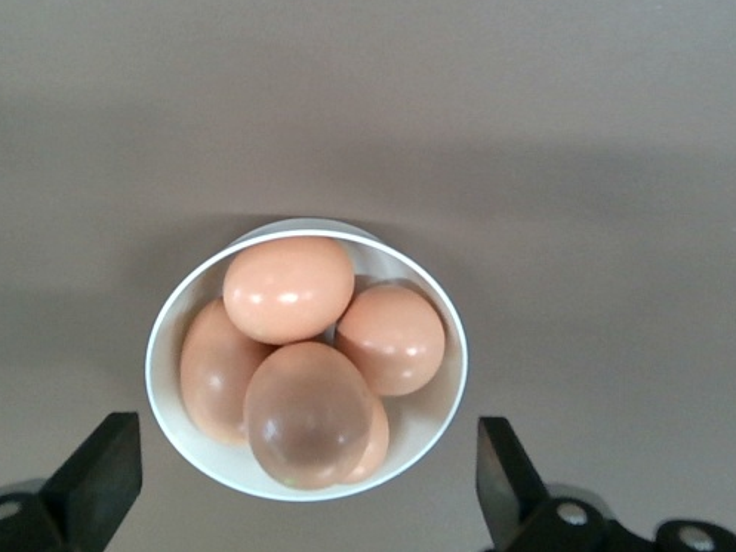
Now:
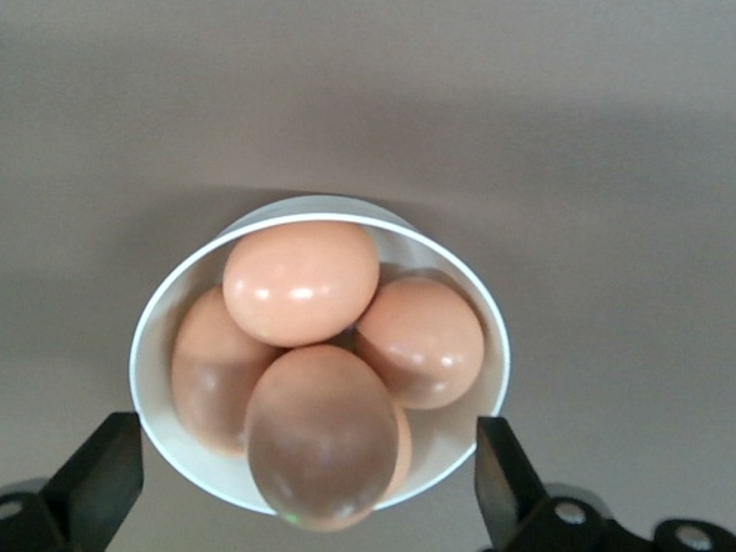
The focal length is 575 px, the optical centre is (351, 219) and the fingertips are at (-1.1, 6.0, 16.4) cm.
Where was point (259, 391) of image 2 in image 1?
[256, 381]
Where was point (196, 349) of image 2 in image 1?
[201, 351]
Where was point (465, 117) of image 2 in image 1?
[426, 150]
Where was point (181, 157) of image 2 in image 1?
[185, 189]
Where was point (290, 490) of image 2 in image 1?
[284, 459]
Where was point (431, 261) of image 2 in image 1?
[400, 271]
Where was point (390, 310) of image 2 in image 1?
[364, 311]
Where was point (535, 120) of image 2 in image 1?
[486, 150]
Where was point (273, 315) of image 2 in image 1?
[265, 317]
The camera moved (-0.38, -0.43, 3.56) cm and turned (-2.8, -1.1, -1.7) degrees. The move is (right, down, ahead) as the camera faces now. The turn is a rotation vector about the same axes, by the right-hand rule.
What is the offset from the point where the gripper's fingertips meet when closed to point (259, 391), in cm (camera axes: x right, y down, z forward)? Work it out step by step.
In image 1: (256, 381)
Lens distortion: small
With the camera's turn undone = (256, 381) rotated by (2.8, 1.1, 1.7) degrees = (264, 348)
Parallax in y = 348 − 391 = -43 px
Pixels from centre = 348 − 219 = 129 px
Depth = (focal length × move down − pixels from centre × move ahead) / parallax = (575 × (-0.43) − 129 × 3.56) / (-43) = (-247.25 − 459.24) / (-43) = -706.49 / (-43) = 16.4 cm
Right of the camera = (x − centre x) × depth / focal length = (259 − 351) × 16.4 / 575 = -2.6 cm
Down from the camera = (y − centre y) × depth / focal length = (391 − 219) × 16.4 / 575 = 4.9 cm
Offset = (right, down, depth) − fingertips = (-2.6, 4.9, 16.4) − (-1.1, 6.0, 16.4) = (-1.5, -1.1, 0.0) cm
Between the fingers? maybe
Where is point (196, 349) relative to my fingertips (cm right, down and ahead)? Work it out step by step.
In image 1: (201, 351)
Lens distortion: small
With the camera's turn undone = (201, 351) rotated by (2.8, 1.1, 1.7) degrees = (211, 317)
Parallax in y = 317 − 349 = -32 px
Pixels from centre = 317 − 219 = 98 px
Depth = (focal length × move down − pixels from centre × move ahead) / parallax = (575 × (-0.43) − 98 × 3.56) / (-32) = (-247.25 − 348.88) / (-32) = -596.13 / (-32) = 18.6 cm
Right of the camera = (x − centre x) × depth / focal length = (196 − 351) × 18.6 / 575 = -5.0 cm
Down from the camera = (y − centre y) × depth / focal length = (349 − 219) × 18.6 / 575 = 4.2 cm
Offset = (right, down, depth) − fingertips = (-5.0, 4.2, 18.6) − (-1.1, 6.0, 16.4) = (-3.9, -1.8, 2.2) cm
Between the fingers? no
